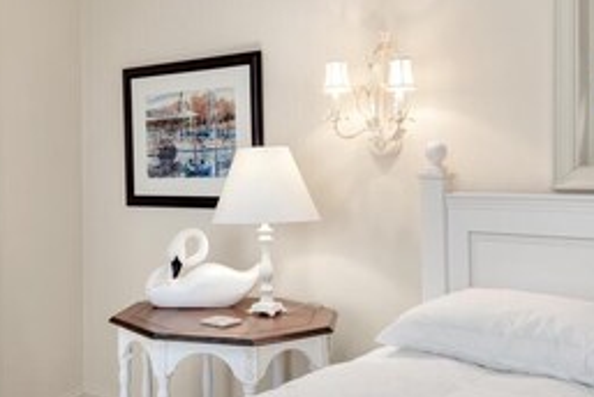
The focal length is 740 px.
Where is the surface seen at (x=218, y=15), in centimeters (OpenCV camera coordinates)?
(-34, -78, 310)

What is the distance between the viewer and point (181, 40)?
125 inches

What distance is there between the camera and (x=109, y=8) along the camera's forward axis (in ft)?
10.9

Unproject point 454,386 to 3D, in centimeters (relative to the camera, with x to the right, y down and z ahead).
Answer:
(36, 45, 193)

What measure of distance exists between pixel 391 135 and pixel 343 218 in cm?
36

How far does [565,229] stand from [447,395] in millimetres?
815

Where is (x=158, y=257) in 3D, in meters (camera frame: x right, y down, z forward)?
(-0.63, 0.26, 3.27)

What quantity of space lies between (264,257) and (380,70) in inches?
31.2

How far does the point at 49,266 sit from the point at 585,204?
2.13 meters

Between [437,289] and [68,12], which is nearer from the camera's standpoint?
[437,289]

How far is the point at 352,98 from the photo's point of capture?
285 centimetres

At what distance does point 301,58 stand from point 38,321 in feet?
5.29

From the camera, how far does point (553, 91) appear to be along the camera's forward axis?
2.52m

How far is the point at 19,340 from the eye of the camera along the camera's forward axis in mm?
3041

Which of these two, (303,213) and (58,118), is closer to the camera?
(303,213)

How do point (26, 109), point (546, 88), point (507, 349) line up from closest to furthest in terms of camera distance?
point (507, 349) → point (546, 88) → point (26, 109)

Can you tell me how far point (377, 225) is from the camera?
2815mm

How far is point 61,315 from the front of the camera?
330 cm

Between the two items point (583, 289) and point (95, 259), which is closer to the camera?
point (583, 289)

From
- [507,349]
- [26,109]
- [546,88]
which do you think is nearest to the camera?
[507,349]

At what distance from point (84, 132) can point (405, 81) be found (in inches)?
62.3

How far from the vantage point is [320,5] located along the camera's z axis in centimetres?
290

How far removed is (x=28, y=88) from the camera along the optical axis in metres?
3.04
